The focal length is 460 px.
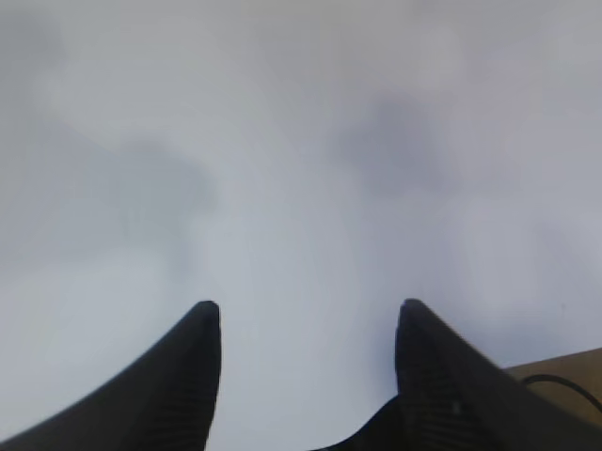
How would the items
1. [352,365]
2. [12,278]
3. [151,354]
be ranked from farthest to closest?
[352,365], [12,278], [151,354]

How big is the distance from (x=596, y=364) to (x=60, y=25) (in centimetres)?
40.0

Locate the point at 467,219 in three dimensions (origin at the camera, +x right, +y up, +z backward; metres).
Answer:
(0.108, -0.006, -0.301)

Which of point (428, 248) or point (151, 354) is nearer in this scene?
point (151, 354)

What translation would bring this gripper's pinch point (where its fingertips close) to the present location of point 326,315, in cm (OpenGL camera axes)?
(1.4, -3.4, -16.6)

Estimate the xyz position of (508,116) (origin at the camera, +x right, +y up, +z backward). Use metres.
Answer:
(0.135, 0.061, -0.304)

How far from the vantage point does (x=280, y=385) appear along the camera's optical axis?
11.09 inches

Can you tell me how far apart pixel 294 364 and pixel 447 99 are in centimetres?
19.2

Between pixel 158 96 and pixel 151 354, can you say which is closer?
pixel 151 354

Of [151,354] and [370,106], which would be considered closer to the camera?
[151,354]

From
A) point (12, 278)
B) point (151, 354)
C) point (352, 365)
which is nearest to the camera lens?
point (151, 354)

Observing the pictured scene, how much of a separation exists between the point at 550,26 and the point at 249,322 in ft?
0.89

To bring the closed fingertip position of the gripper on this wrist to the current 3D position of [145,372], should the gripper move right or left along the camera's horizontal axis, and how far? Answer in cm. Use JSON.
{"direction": "left", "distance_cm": 3.0}

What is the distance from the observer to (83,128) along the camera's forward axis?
0.26m

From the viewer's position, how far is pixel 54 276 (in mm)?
261

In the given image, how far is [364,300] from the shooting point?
29.0 cm

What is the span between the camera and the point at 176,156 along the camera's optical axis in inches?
10.70

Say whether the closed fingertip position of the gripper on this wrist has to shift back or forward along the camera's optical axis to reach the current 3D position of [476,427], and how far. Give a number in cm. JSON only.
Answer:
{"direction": "back", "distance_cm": 4.9}

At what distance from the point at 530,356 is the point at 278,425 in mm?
170

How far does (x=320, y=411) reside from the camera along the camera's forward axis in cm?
28.6

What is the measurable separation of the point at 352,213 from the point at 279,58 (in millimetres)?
104

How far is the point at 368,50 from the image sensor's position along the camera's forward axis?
29.1cm

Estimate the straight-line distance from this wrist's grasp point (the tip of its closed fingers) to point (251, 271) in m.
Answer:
0.16

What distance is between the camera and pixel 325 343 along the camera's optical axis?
0.29m

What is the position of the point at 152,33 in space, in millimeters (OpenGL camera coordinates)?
(-86, 102, -269)

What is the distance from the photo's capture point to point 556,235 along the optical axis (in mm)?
310
